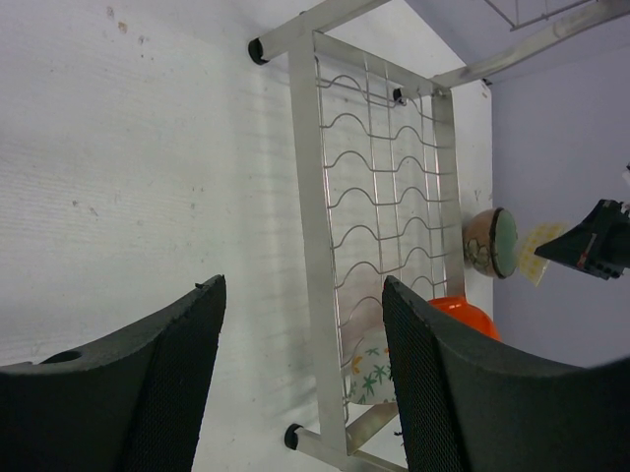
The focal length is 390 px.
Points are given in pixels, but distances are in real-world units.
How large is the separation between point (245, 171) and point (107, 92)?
0.120 m

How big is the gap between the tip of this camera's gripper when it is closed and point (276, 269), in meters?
0.219

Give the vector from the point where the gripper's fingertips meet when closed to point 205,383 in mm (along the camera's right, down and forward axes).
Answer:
(-29, 23, -24)

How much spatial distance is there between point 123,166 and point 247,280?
0.445 feet

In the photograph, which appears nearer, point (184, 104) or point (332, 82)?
point (184, 104)

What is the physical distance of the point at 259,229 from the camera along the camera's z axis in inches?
13.80

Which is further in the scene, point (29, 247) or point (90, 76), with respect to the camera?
point (90, 76)

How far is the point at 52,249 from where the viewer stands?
0.231 meters

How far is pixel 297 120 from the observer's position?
31.1 centimetres

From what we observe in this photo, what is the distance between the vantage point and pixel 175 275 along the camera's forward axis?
289 mm

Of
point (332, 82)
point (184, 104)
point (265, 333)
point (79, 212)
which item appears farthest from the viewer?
point (332, 82)

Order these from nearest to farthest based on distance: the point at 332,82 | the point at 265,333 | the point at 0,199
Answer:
the point at 0,199, the point at 265,333, the point at 332,82

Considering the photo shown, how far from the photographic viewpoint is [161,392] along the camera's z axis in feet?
0.291

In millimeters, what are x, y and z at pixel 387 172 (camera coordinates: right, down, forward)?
(90, -90, 520)

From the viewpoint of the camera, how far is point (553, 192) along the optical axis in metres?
0.822

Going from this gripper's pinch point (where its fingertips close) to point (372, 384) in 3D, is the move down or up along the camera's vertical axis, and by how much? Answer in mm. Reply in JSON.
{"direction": "down", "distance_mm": 84}

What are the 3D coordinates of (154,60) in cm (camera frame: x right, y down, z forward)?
(-12.4, -13.2, 28.1)

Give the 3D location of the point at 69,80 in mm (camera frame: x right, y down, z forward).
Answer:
(-159, -101, 240)

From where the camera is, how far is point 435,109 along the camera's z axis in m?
0.510

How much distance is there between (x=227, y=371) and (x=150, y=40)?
264mm

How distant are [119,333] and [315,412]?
0.348 meters

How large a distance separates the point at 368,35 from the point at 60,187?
0.418 m

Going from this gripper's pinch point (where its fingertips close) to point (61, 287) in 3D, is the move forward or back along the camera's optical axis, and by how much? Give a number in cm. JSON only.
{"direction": "forward", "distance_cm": 8.5}

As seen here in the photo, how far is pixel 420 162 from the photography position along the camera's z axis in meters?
0.595

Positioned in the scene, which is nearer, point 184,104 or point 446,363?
point 446,363

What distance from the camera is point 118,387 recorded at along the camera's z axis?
6.9cm

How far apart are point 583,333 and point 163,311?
90.2cm
